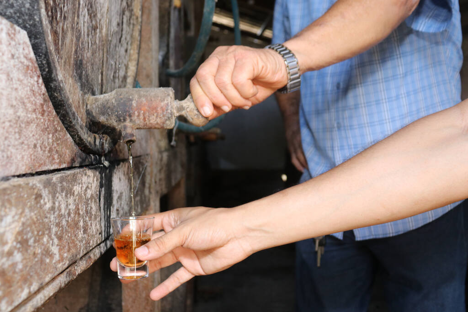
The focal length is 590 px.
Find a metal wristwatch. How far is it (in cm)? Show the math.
Position in the image: (289, 67)
Edge pixels: (280, 43), (295, 90)
Apparent size = sqrt((295 - 280)^2 + (90 - 43)^2) = 49 px
True size: about 6.4 cm
Distance = focal length * true size / apparent size = 590 * 6.4 / 49 = 77.1 cm
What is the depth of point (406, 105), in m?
0.873
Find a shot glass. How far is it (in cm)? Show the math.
Position in the image: (130, 242)
Edge pixels: (130, 279), (132, 216)
Apparent size = sqrt((132 - 130)^2 + (279 - 216)^2) = 63 px
True size: about 7.3 cm
Distance = focal length * true size / apparent size = 590 * 7.3 / 63 = 68.4 cm
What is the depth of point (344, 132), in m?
0.926
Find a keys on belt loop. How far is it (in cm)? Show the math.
Position in the image: (319, 248)
Edge pixels: (318, 267), (320, 236)
Apparent size = sqrt((320 - 318)^2 + (267 - 236)^2) = 31 px
True size: about 4.8 cm
Distance = focal length * true size / apparent size = 590 * 4.8 / 31 = 91.4 cm
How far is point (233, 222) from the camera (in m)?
0.644
